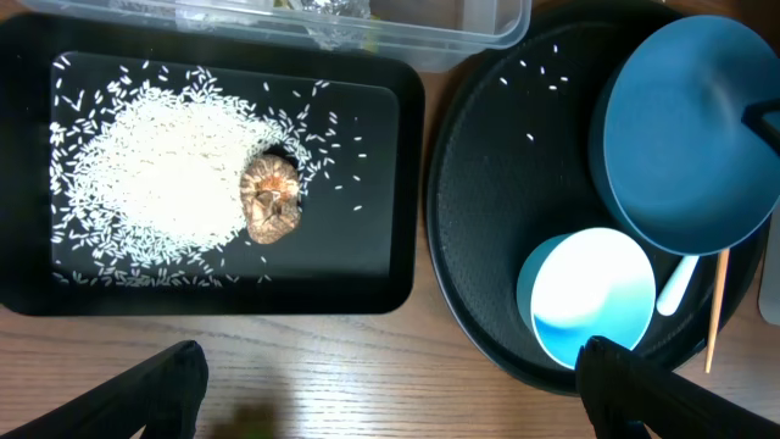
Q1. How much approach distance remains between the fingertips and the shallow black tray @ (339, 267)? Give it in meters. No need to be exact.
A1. 0.20 m or so.

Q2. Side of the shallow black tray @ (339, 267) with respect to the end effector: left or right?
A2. Looks like left.

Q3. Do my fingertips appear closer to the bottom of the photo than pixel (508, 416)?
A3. No.

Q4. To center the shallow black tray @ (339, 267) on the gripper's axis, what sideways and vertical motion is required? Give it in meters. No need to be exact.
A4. Go 0.04 m left and 0.11 m down.

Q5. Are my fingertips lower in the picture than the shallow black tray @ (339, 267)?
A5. Yes.

